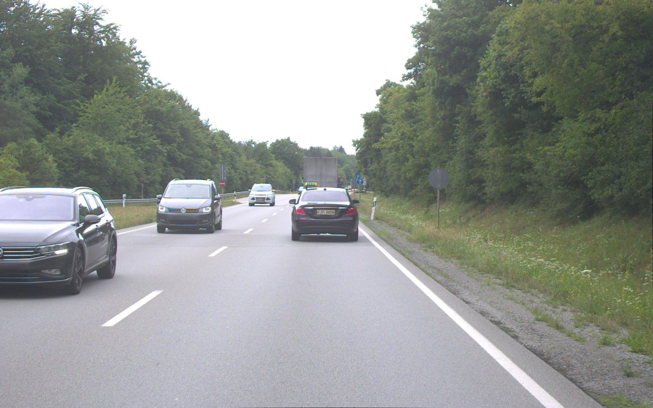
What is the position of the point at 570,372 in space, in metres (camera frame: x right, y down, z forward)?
(2.04, 1.42, 9.62)

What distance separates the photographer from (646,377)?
960cm

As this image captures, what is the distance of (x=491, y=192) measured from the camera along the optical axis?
48.2m

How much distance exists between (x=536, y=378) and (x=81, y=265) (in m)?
9.07

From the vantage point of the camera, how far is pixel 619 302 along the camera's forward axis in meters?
14.8

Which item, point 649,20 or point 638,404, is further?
point 649,20

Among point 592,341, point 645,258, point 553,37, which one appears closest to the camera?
point 592,341

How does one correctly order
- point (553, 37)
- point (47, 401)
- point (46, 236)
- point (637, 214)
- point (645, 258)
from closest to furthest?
point (47, 401), point (46, 236), point (553, 37), point (645, 258), point (637, 214)

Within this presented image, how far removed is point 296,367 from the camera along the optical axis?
9690mm

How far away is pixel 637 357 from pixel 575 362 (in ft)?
2.80

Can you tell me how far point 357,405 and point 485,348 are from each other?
313 centimetres

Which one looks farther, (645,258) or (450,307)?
(645,258)

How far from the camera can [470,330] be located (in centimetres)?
1224

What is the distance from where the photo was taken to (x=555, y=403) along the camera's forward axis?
8.13 meters

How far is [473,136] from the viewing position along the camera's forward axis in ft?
171

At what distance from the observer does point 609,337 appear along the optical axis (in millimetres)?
12159

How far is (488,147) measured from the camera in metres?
48.0

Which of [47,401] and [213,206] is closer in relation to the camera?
[47,401]

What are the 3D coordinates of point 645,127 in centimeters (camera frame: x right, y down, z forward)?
(596, -134, 2163)

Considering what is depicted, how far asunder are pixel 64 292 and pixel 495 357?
25.5 feet

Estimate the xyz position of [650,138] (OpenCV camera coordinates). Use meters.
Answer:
(5.54, -1.04, 19.81)

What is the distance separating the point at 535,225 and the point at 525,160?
12.2 ft

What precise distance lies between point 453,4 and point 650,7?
30.0 m
